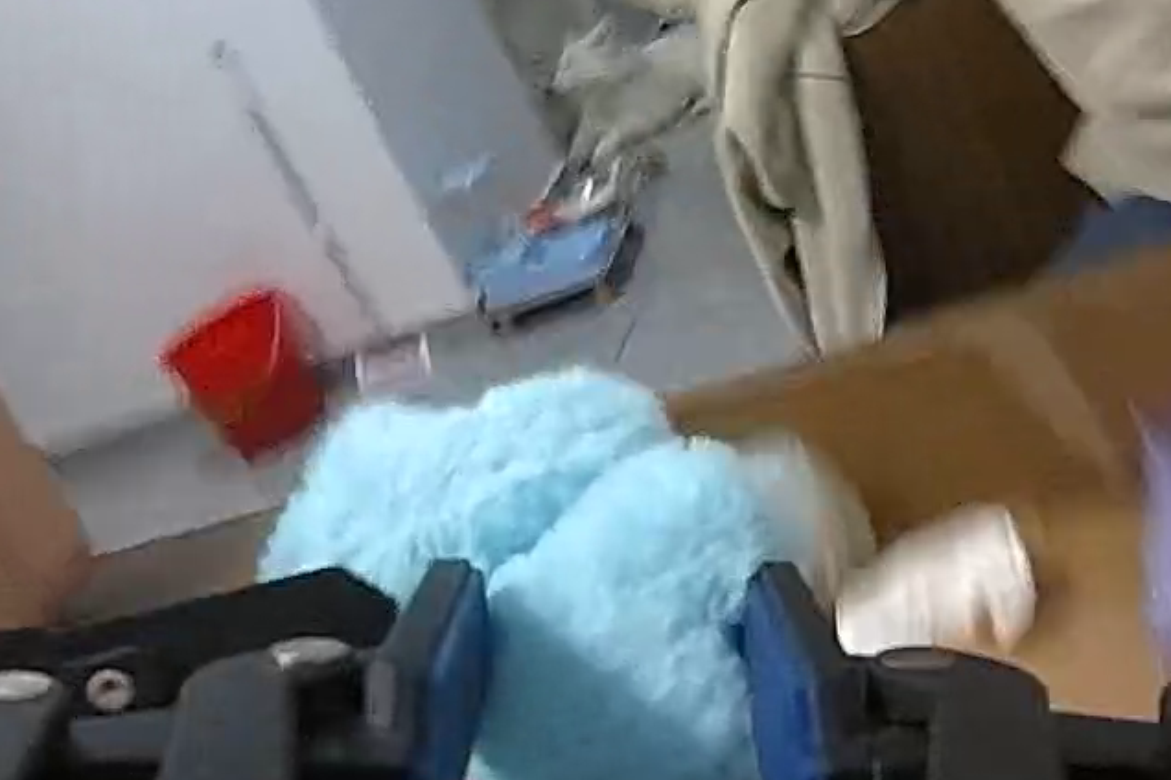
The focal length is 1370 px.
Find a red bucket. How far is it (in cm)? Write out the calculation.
Position in the image: (243, 365)
Endpoints: (199, 412), (311, 337)
Apparent size = √((311 - 199)² + (412 - 337)²) = 135 px
Real size ≈ 30.6 cm
Depth = focal length · real size / apparent size = 1370 · 30.6 / 135 = 310.5 cm
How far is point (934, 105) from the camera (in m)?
1.03
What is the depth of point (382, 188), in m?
2.91
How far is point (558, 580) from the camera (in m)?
0.14
